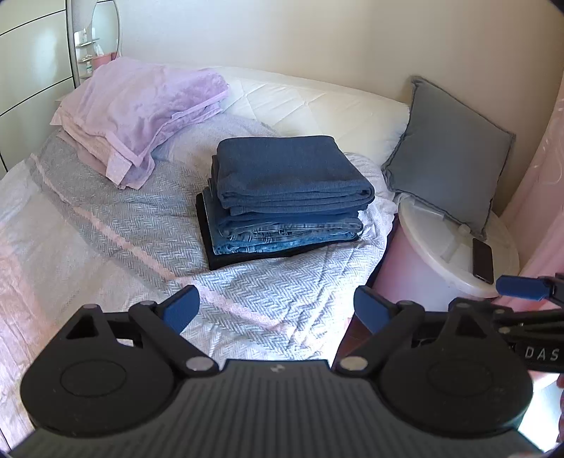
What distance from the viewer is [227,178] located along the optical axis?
46.0cm

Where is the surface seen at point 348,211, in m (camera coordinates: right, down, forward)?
(0.144, -0.038, 0.547)

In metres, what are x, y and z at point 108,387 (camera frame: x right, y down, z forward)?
(-0.041, 0.038, 0.045)

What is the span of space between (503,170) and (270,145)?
829mm

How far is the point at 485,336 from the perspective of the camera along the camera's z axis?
62 millimetres

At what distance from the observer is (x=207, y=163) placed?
71.1 centimetres

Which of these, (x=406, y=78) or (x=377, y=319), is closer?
(x=377, y=319)

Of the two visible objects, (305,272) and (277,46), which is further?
(277,46)

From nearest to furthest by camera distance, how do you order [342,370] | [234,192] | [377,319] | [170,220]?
[342,370]
[377,319]
[234,192]
[170,220]

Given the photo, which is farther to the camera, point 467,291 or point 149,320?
point 467,291

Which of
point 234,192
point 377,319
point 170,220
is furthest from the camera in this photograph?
point 170,220

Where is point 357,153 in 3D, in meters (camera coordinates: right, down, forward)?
(0.237, -0.232, 0.762)

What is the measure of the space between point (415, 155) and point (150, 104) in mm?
829

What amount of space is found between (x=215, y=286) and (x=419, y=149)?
70.6cm

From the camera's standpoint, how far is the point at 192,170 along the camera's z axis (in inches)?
27.61

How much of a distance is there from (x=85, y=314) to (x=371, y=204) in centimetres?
66.9

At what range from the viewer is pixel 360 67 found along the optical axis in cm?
76.6

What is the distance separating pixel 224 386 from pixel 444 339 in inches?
2.52

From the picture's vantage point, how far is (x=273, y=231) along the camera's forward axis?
530 millimetres

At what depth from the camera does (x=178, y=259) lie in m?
0.549

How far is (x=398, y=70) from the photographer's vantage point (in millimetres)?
719

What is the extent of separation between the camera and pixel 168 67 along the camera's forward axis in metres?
0.756

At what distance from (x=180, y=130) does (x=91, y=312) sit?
2.660 feet
